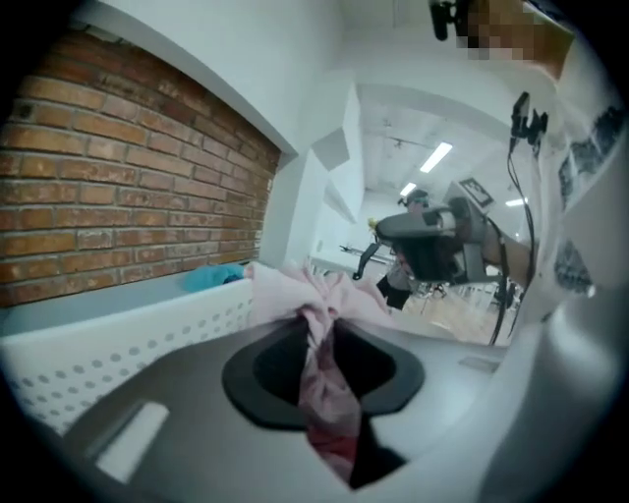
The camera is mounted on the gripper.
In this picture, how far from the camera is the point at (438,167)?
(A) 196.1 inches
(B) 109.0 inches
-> B
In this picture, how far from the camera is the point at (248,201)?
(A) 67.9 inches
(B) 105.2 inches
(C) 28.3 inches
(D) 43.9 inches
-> C
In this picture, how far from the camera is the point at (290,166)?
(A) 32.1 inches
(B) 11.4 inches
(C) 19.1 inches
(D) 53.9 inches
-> A
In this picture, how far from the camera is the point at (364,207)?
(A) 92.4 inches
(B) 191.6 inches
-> B
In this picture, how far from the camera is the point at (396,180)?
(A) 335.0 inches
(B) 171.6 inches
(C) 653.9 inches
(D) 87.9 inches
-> B
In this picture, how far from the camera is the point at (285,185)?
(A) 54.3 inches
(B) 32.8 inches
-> B
